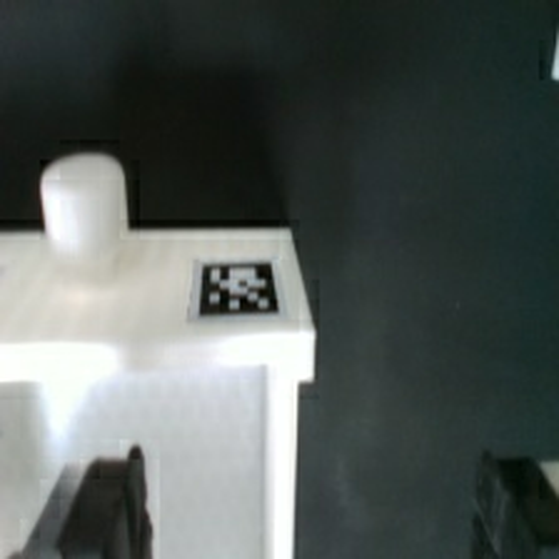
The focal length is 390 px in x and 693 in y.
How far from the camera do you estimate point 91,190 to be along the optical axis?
0.09 m

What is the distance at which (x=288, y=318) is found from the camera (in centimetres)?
9.7

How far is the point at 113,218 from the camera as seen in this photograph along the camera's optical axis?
0.10 m

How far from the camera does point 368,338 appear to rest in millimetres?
145

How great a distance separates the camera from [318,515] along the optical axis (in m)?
0.16

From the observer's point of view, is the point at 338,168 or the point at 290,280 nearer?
the point at 290,280

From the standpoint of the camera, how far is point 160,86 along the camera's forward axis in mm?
118

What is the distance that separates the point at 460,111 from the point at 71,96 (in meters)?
0.12

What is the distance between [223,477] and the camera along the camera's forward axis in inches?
5.91

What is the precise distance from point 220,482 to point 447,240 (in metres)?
0.10

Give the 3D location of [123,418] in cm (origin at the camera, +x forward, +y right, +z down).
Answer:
(13.9, -5.6, 2.8)

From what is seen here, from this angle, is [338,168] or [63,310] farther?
[338,168]

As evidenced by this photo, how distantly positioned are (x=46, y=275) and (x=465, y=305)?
13.8 centimetres

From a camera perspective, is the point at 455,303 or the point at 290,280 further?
the point at 455,303

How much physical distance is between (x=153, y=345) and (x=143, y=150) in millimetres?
45

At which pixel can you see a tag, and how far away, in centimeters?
(238, 290), 10.5 centimeters

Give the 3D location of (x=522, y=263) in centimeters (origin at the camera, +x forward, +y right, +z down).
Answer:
(14.7, 8.9, -0.2)

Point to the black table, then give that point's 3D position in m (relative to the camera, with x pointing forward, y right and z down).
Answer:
(425,250), at (0.141, 0.051, -0.005)

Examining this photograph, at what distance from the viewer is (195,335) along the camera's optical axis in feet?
0.30
